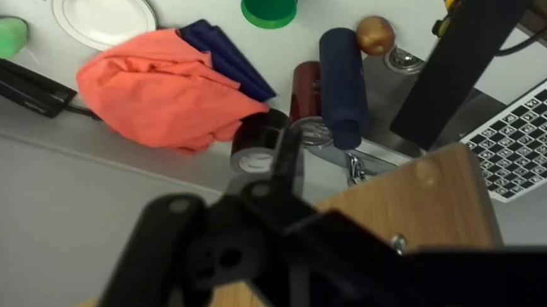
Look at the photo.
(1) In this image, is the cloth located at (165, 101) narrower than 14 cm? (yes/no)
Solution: No
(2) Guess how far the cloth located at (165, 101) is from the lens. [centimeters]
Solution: Approximately 86.6 cm
